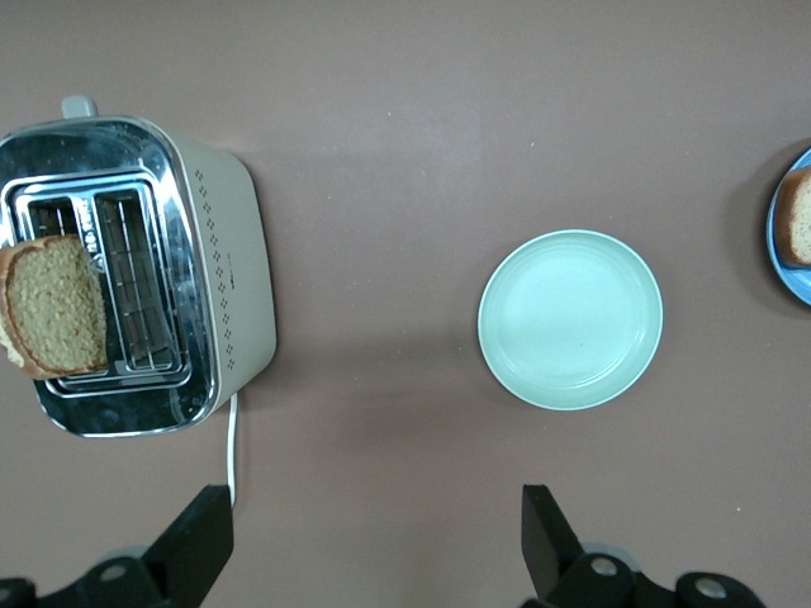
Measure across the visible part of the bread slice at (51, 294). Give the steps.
Real size: about 10.4 cm
Edge pixels: (50, 237), (54, 377)
Size in the image = sqrt((54 - 50)^2 + (377 - 237)^2) = 140 px
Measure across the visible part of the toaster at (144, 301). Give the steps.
Real size: about 24.5 cm
Edge pixels: (107, 116), (170, 431)
Size in the image = sqrt((170 - 107)^2 + (431 - 116)^2) = 321 px
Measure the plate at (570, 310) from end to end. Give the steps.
Real size: about 19.9 cm
Edge pixels: (478, 319), (662, 319)
Size in the image = 662 - 478 = 184 px
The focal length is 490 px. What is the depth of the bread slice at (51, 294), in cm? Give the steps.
Distance = focal length * real size / size in the image = 490 * 10.4 / 140 = 36.4 cm
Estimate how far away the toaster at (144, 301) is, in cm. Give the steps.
Distance = focal length * real size / size in the image = 490 * 24.5 / 321 = 37.4 cm
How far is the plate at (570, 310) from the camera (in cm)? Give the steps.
Distance = focal length * real size / size in the image = 490 * 19.9 / 184 = 53.0 cm
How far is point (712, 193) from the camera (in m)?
0.526
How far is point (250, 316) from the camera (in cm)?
46.9
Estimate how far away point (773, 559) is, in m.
0.592
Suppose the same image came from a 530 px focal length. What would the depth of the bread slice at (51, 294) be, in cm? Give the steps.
Distance = focal length * real size / size in the image = 530 * 10.4 / 140 = 39.4 cm
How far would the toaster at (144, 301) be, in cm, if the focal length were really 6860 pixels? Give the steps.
Distance = focal length * real size / size in the image = 6860 * 24.5 / 321 = 523.6 cm
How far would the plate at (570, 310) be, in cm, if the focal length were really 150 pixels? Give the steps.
Distance = focal length * real size / size in the image = 150 * 19.9 / 184 = 16.2 cm
